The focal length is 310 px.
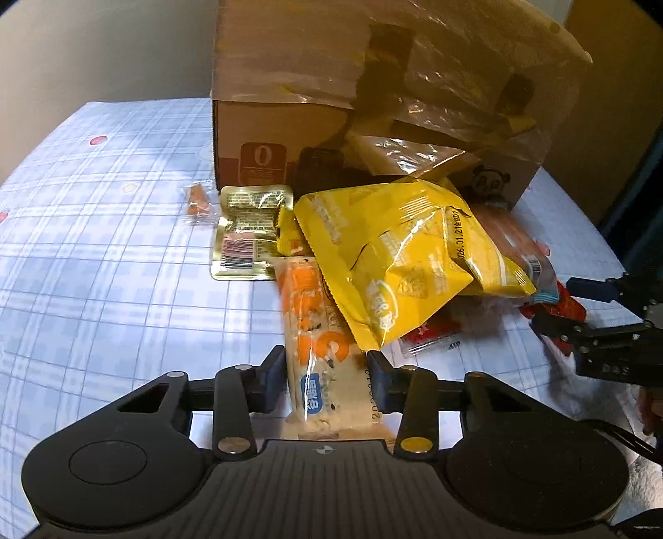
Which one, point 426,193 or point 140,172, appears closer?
point 426,193

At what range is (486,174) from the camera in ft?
0.791

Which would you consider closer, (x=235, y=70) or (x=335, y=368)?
(x=335, y=368)

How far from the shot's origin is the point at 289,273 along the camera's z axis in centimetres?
17.4

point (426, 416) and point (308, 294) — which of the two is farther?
point (308, 294)

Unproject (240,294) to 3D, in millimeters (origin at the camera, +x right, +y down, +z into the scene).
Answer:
(-56, 10, 187)

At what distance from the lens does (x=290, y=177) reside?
231 mm

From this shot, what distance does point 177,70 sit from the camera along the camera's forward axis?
2.902ft

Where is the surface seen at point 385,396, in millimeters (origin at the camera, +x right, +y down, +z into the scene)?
(20, 42, 103)

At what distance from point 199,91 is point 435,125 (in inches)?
49.58

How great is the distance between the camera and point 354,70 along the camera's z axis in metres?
0.166

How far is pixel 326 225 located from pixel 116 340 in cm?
14.5

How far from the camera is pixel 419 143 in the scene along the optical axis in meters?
0.202

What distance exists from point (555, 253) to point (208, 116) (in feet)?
1.552

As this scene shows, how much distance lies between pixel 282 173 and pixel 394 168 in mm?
91

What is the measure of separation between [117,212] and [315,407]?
8.65 inches

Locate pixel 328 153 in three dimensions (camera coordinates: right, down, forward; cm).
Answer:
(-0.1, -9.2, 21.7)

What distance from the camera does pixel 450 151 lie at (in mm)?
181

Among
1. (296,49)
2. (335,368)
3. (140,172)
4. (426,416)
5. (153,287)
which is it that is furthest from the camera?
(140,172)

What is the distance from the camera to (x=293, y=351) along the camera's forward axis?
0.136m

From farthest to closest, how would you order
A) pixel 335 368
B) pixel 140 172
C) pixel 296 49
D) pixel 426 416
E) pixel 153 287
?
pixel 140 172, pixel 153 287, pixel 296 49, pixel 335 368, pixel 426 416

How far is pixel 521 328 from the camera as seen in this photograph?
0.213m

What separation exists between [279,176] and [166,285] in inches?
4.64
